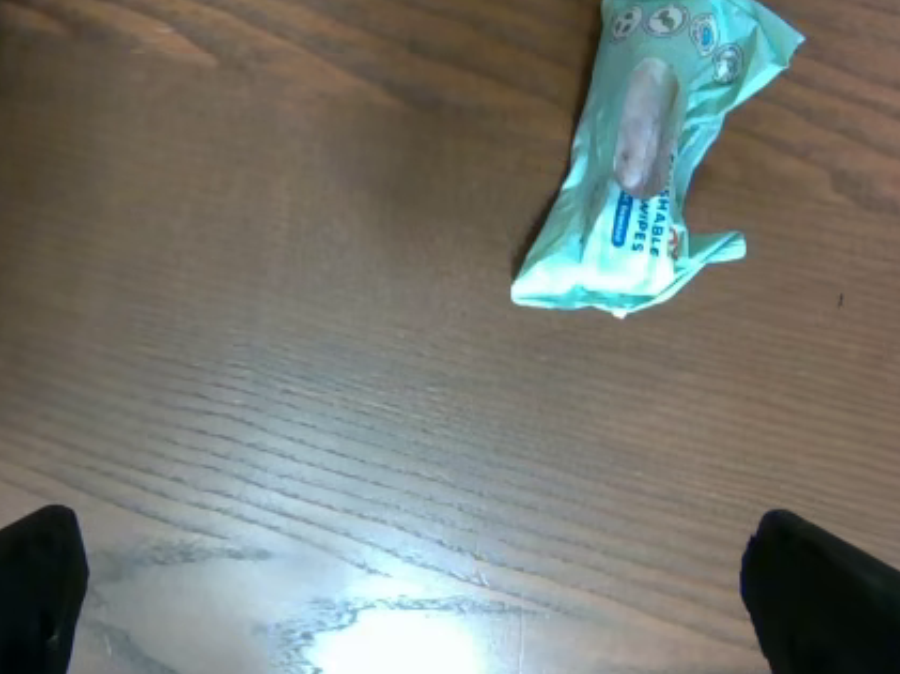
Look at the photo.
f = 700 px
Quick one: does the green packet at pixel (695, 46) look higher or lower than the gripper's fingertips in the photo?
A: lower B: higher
B: higher
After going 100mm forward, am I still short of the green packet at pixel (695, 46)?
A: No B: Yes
B: Yes
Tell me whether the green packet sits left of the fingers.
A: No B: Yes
A: No
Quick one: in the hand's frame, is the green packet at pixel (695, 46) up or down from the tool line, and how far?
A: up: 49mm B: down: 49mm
A: up: 49mm
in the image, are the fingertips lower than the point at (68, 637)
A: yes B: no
B: no
